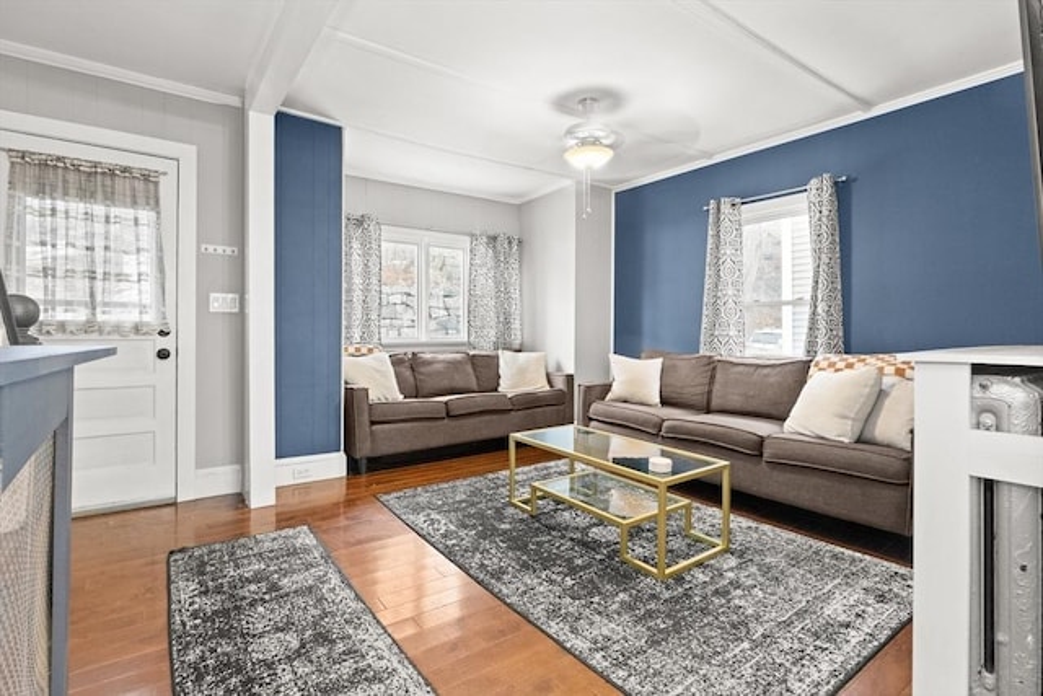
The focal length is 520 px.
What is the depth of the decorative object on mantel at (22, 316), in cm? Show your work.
Endpoints: (22, 294), (31, 344)
Physical size ≈ 9.8 cm
Size in pixels = sqrt((31 - 22)^2 + (344 - 294)^2) = 51 px
Distance from the camera = focal length * physical size / size in pixels = 520 * 9.8 / 51 = 99.9 cm
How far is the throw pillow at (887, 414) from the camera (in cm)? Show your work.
Endpoints: (887, 376), (887, 446)
Physical size ≈ 36.4 cm
Size in pixels = 446 - 376 = 70 px
Distance from the camera = focal length * physical size / size in pixels = 520 * 36.4 / 70 = 270.4 cm
